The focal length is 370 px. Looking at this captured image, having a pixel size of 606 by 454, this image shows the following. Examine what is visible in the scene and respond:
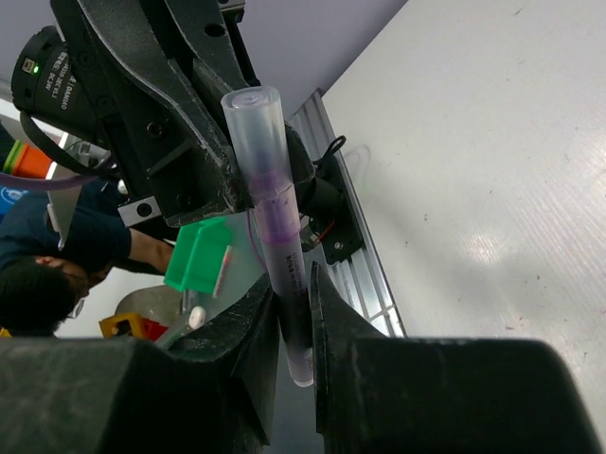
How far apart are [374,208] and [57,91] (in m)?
0.418

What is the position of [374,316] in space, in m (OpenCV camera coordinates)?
(0.083, 0.118, 0.480)

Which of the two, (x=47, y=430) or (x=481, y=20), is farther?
(x=481, y=20)

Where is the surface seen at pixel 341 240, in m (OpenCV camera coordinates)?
(0.047, 0.023, 0.564)

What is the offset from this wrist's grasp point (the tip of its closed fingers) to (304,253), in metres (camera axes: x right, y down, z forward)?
(-0.005, 0.031, 0.491)

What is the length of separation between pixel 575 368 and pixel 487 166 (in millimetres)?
223

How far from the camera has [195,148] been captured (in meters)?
0.109

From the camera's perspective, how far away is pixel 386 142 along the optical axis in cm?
57.0

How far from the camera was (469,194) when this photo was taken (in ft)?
1.423

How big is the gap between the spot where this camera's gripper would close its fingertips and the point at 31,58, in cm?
19.0

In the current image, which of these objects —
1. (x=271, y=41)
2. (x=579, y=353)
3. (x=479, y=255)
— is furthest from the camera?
(x=271, y=41)

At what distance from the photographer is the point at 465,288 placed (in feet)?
1.318

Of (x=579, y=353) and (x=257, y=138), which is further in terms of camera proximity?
(x=579, y=353)

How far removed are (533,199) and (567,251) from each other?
2.51 inches

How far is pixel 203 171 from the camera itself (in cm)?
11.5

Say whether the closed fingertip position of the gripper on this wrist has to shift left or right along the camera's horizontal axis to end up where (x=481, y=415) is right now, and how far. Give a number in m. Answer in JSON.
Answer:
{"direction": "right", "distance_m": 0.019}

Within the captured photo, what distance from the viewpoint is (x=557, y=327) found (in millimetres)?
325

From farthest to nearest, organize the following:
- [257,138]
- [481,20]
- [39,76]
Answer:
1. [481,20]
2. [39,76]
3. [257,138]

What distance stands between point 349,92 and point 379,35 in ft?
0.374

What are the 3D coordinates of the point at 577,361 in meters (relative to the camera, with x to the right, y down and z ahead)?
(0.223, 0.114, 0.307)

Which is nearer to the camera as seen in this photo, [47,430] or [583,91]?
[47,430]

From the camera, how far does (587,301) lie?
31.5 centimetres

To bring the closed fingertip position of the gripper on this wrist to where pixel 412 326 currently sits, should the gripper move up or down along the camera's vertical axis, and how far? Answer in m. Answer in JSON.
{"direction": "down", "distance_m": 0.101}

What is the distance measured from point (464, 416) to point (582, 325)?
1.191ft

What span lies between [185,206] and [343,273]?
0.420 meters

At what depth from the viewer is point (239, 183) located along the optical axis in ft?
0.290

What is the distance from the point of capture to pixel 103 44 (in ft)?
0.422
